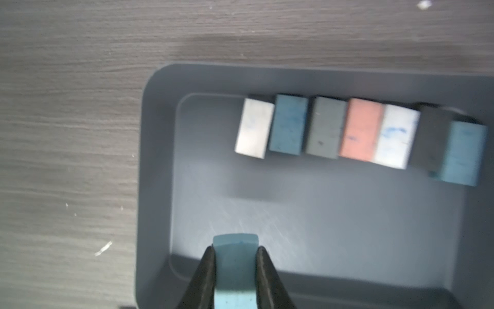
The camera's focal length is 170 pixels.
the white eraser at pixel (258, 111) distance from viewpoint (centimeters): 14.6
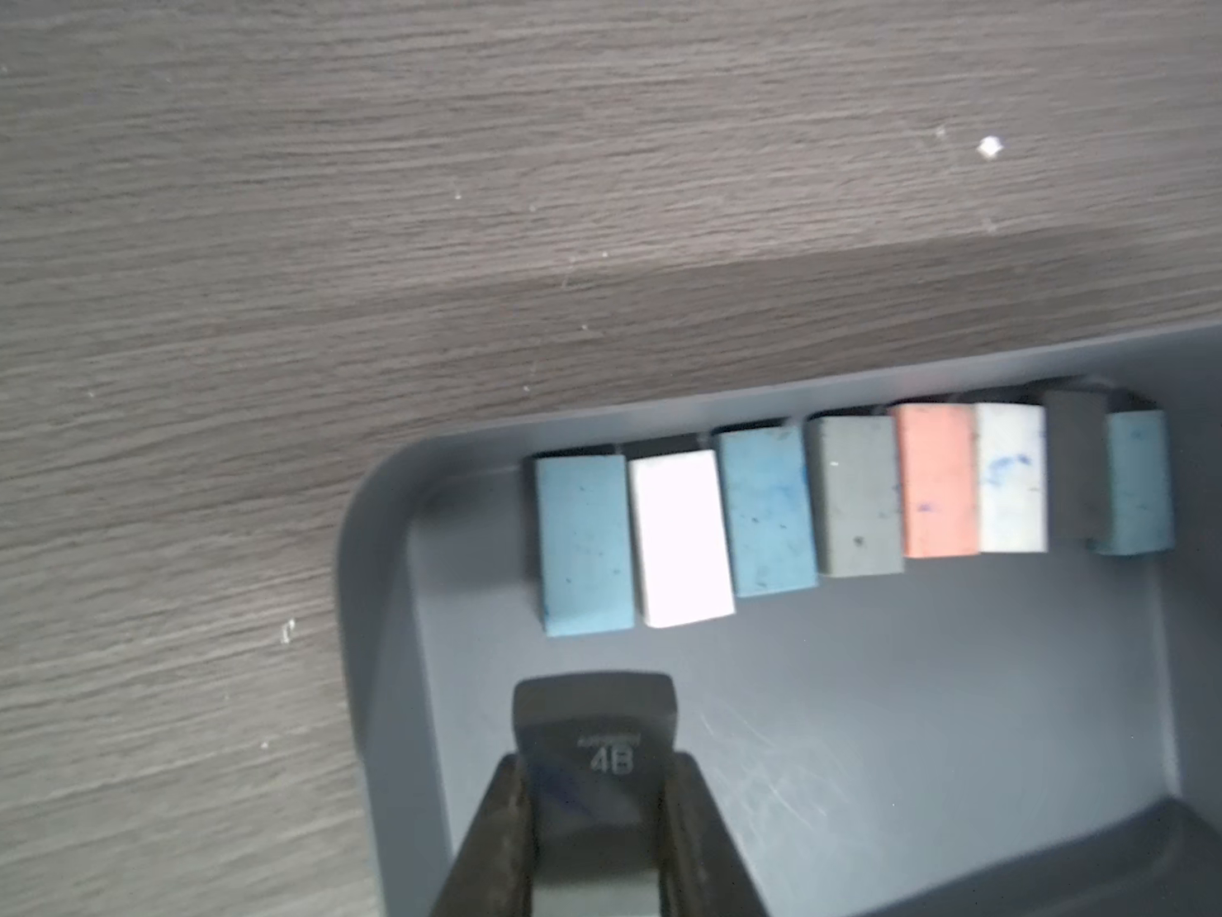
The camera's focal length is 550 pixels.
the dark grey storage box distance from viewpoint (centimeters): 18.7
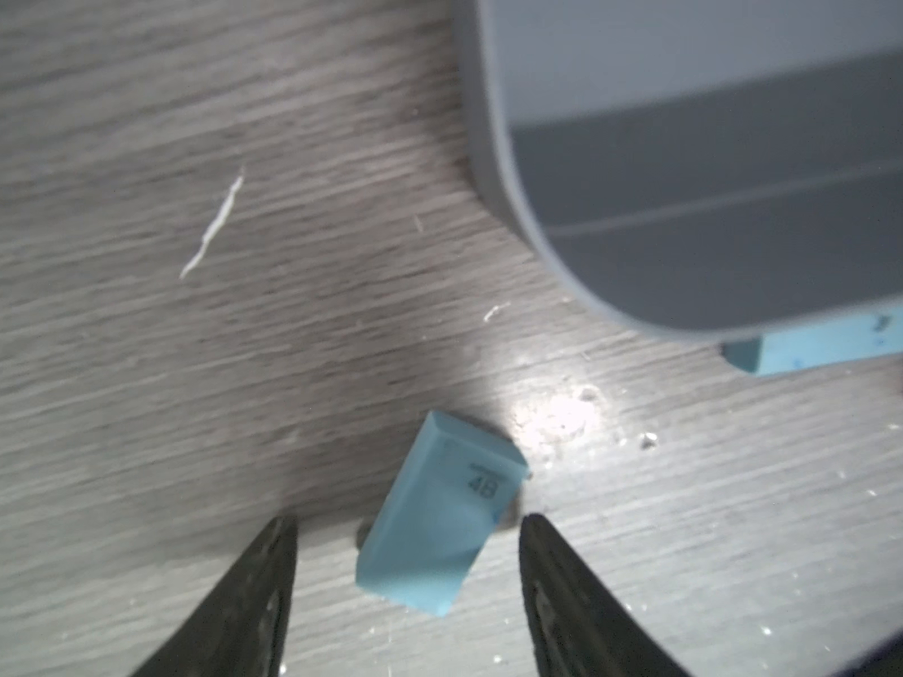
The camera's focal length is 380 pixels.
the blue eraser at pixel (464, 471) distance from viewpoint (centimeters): 8.3
